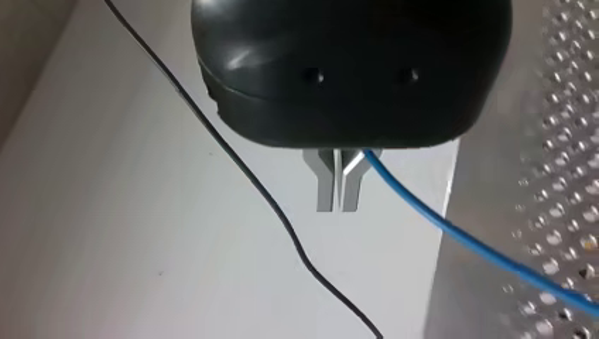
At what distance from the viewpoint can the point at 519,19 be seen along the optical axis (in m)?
0.368

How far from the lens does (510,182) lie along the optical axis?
31.5cm

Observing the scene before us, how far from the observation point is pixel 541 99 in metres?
0.331

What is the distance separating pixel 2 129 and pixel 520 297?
1.067 metres

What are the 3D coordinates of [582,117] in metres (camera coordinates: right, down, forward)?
(0.203, -0.047, 0.313)

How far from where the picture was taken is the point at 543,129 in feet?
1.056

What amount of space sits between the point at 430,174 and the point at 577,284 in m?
0.139

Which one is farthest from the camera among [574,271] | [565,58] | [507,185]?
[565,58]

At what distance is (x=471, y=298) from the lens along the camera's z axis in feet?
0.964

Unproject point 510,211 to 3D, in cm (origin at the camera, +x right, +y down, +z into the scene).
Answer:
(14.7, 2.0, 30.7)

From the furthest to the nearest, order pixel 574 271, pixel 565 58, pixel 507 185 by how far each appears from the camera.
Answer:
pixel 565 58 → pixel 507 185 → pixel 574 271

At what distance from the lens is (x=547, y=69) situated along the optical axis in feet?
1.113

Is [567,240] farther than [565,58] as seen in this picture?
No

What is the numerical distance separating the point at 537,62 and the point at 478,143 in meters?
0.082

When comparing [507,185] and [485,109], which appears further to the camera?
[485,109]

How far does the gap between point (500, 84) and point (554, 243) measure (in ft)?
0.448

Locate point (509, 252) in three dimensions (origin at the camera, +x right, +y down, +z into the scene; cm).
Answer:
(14.1, 4.8, 29.7)

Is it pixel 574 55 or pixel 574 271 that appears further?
pixel 574 55

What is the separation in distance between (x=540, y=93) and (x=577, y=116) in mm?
32

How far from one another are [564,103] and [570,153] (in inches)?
1.64

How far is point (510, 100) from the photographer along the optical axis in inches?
13.45

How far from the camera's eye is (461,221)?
1.045ft

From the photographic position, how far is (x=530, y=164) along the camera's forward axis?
1.033 feet
